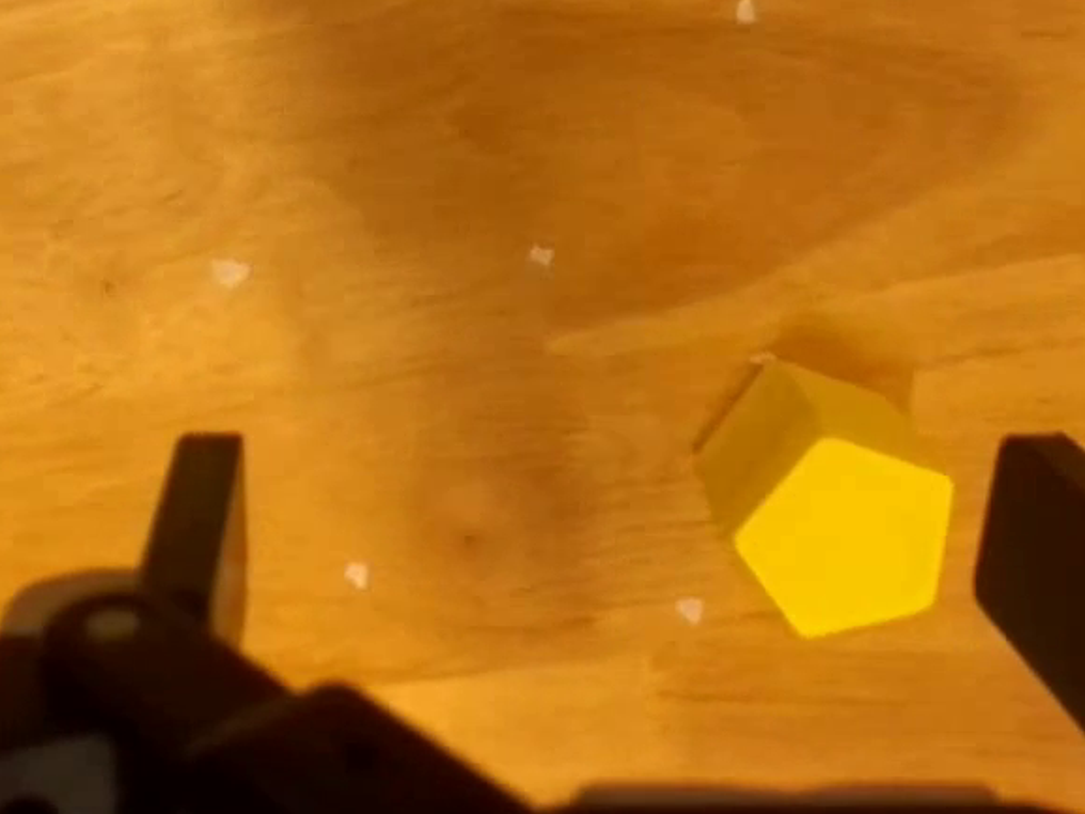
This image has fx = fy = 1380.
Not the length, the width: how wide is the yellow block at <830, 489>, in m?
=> 0.039 m.
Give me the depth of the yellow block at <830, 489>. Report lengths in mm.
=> 243 mm.
